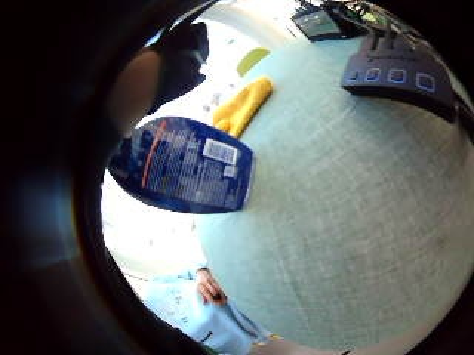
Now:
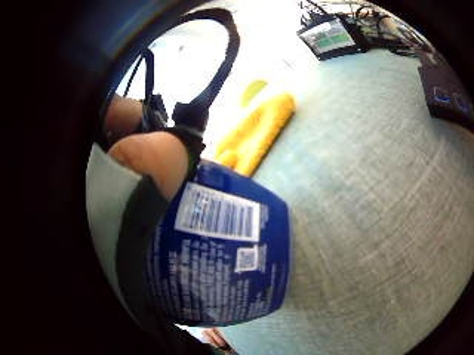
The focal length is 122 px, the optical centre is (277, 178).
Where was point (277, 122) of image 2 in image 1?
[256, 100]
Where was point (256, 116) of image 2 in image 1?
[244, 94]
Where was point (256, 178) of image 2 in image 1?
[241, 138]
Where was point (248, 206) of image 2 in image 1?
[230, 150]
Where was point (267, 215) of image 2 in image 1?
[241, 154]
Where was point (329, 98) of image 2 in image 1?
[294, 82]
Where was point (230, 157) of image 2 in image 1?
[225, 124]
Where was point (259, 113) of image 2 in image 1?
[246, 92]
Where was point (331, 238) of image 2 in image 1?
[271, 168]
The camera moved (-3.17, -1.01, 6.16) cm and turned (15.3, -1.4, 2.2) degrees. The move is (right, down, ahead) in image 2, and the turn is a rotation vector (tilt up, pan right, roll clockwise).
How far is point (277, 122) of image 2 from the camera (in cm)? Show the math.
Same point in image 1: (256, 100)
Lens distortion: too large to triangulate
Depth ≈ 12.9 cm
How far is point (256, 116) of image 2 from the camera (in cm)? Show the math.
Same point in image 1: (244, 94)
Lens distortion: too large to triangulate
Depth ≈ 16.3 cm
